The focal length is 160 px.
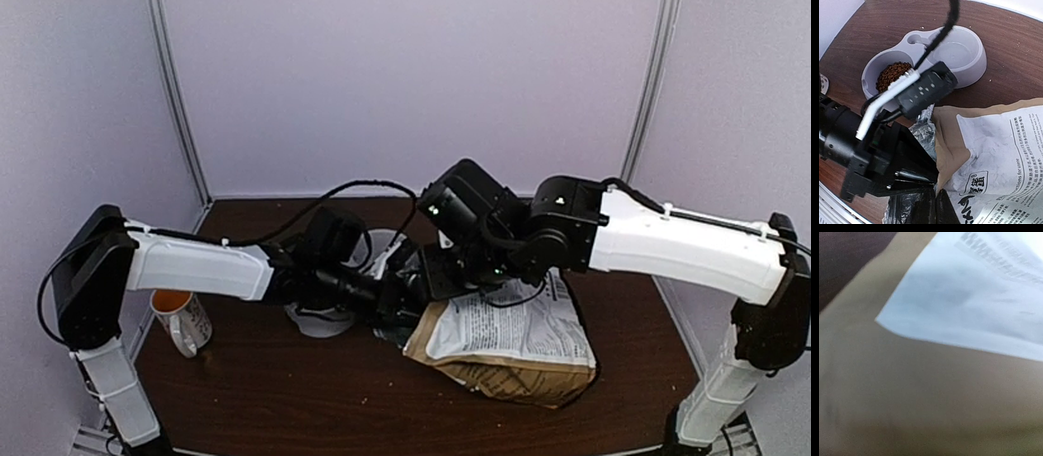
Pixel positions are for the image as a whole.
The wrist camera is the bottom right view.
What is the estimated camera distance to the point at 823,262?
157 mm

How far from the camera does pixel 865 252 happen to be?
0.679 ft

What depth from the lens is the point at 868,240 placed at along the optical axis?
0.21 meters

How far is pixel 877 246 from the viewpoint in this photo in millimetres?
226

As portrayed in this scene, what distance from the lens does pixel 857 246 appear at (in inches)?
7.72

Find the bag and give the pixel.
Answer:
[929,395]
